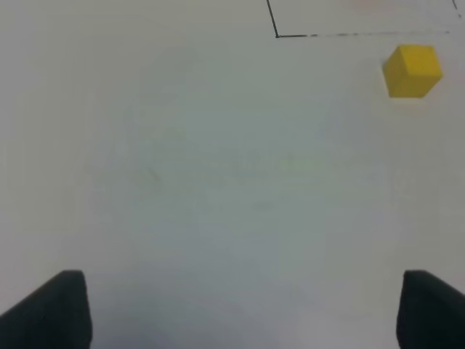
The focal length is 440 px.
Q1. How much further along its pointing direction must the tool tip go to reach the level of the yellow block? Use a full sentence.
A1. Along where the gripper points, the separation between its tips and the yellow block is 35.3cm.

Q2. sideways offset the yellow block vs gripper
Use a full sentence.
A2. The TCP must translate sideways to align with the yellow block, by 17.7cm right.

